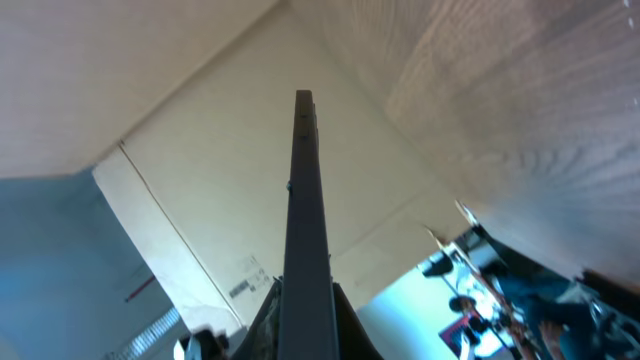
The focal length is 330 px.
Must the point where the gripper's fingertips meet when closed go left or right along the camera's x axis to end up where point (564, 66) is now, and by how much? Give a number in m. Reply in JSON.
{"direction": "right", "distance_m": 0.152}

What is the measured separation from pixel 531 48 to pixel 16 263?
2801 mm

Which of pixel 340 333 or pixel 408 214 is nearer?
pixel 340 333

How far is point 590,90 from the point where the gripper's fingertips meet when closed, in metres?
0.212

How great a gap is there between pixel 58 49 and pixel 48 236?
7.715 feet

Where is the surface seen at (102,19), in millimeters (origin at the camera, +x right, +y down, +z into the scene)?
(-351, -260, 525)

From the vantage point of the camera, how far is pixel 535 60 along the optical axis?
0.700 feet

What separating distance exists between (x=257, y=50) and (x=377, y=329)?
320.3 centimetres

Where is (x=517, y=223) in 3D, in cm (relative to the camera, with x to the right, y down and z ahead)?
(31.2, 7.0, 50.0)

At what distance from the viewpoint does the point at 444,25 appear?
0.270 m

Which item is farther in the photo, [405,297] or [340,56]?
[405,297]

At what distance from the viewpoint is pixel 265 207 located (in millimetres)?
904

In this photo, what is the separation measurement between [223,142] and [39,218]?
2.197 m

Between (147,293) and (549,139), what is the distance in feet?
9.199

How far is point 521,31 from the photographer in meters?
0.205

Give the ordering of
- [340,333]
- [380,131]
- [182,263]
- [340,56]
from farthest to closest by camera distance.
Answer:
[182,263] → [380,131] → [340,56] → [340,333]

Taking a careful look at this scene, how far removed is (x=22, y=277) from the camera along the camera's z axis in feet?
6.639

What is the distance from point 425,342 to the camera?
10.797ft

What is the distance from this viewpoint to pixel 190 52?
0.751 metres

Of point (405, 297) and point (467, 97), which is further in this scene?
point (405, 297)

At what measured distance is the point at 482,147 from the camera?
39.4 cm

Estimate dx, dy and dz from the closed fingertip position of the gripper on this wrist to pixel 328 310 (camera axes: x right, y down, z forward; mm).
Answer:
(2, -9, -31)

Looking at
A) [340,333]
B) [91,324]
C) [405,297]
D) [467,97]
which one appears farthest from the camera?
[405,297]

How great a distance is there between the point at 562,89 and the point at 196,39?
2.360ft

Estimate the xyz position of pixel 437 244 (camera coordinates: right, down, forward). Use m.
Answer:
(0.339, 0.186, 0.909)

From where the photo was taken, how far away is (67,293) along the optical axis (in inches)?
86.41

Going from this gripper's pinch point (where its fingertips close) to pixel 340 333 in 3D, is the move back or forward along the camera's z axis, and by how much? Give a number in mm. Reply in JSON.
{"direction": "back", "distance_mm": 32}
